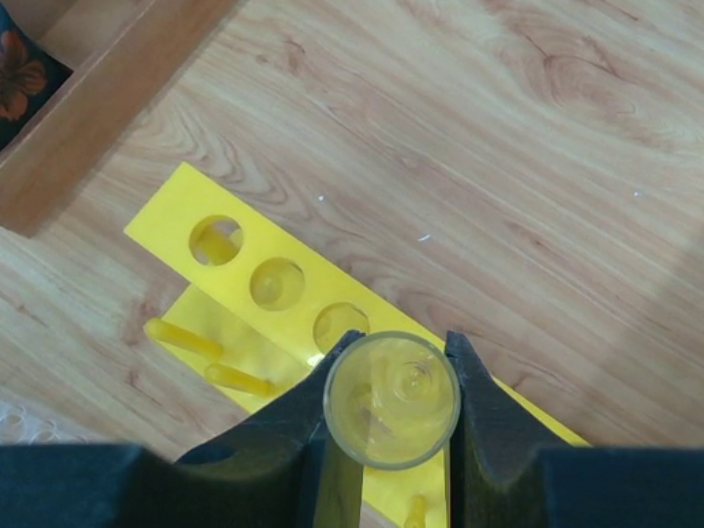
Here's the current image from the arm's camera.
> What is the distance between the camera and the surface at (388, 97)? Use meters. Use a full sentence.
Relative to the camera, the surface at (388, 97) sits at a depth of 0.358 m.
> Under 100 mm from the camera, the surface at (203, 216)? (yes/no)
No.
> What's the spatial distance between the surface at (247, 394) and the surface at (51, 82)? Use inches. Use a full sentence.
The estimated distance from the surface at (51, 82) to the surface at (247, 394) is 7.6 in.
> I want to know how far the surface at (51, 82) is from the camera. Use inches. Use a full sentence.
The z-distance from the camera to the surface at (51, 82) is 12.9 in.
